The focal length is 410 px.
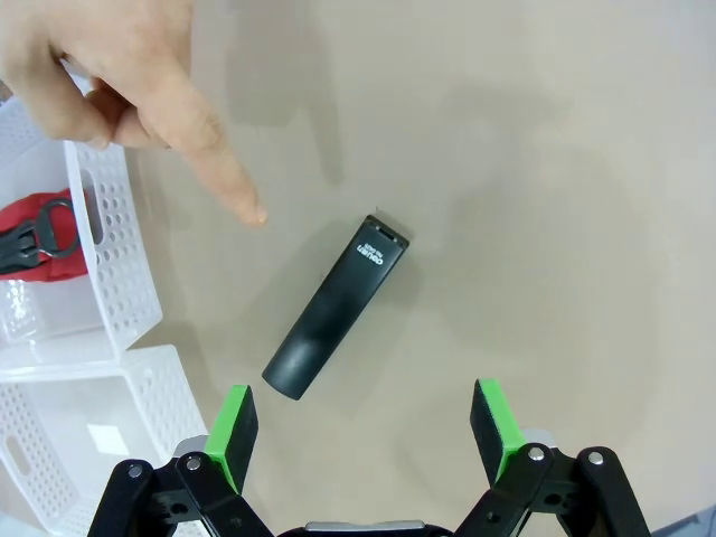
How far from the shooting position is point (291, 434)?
11.99 inches

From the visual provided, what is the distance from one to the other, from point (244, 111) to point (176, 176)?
7.0 cm

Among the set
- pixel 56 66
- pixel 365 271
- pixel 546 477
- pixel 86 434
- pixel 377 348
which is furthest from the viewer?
pixel 86 434

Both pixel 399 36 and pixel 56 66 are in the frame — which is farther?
pixel 399 36

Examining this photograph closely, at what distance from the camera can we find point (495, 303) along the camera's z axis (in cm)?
25.9

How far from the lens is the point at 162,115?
0.130 meters

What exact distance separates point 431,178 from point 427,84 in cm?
6.1

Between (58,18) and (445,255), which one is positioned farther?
(445,255)

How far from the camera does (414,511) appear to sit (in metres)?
0.308

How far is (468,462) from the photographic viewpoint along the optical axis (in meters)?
0.289

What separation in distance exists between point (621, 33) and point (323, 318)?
279 millimetres

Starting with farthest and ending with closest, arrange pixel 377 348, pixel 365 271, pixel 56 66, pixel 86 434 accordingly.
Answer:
pixel 86 434
pixel 377 348
pixel 365 271
pixel 56 66

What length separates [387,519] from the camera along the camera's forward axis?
315mm

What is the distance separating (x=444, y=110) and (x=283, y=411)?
0.805 ft

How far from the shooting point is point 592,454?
87mm

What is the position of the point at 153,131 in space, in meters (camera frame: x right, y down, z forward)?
(-0.083, -0.059, 0.142)

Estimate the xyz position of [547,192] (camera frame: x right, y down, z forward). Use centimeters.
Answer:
(12.1, -5.4, 23.7)

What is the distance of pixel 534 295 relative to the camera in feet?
0.832

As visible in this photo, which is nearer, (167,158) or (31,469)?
(167,158)

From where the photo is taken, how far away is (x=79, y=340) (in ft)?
0.956

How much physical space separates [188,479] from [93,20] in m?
0.150

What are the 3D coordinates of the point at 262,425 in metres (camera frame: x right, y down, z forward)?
(-0.078, 0.120, 0.307)

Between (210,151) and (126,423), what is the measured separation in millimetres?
311
